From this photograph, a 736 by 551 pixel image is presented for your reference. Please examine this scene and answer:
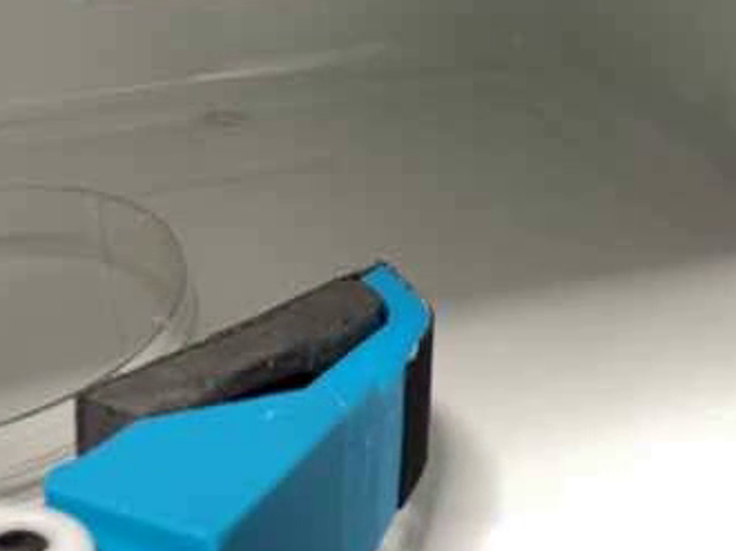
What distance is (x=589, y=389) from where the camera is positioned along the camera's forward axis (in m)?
0.21

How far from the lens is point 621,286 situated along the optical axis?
0.780ft

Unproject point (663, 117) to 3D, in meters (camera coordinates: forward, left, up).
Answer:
(0.307, -0.091, 0.049)

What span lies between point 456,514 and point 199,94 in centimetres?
18.9

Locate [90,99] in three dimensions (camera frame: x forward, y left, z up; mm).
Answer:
(323, 91, 58)

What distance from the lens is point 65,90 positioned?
0.32 meters

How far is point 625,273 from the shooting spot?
24.2 cm

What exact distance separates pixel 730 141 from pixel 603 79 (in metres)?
0.06

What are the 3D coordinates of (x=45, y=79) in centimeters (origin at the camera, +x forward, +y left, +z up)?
(31.6, 10.4, 6.3)

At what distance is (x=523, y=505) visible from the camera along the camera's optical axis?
0.602 feet

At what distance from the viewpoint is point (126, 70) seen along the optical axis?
1.055ft

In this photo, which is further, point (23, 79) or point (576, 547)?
point (23, 79)

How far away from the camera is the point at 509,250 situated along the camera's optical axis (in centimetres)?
25.0

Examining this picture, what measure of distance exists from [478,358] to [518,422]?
0.02m

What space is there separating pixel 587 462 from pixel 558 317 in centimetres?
4.4

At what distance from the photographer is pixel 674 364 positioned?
0.21 m

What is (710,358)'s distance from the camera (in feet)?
0.71

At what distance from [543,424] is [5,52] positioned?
0.686ft

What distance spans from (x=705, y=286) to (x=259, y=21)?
16.7 cm
